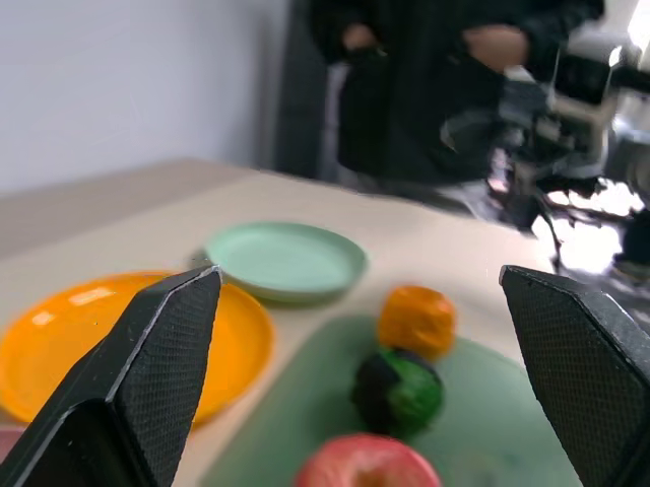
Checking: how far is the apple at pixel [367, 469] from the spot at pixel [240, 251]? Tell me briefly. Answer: Just about 0.358 metres.
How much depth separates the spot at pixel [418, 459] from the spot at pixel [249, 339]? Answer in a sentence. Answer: The spot at pixel [249, 339] sits 0.155 metres further back.
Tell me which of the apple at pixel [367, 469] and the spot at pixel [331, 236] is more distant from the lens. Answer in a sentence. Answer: It would be the spot at pixel [331, 236].
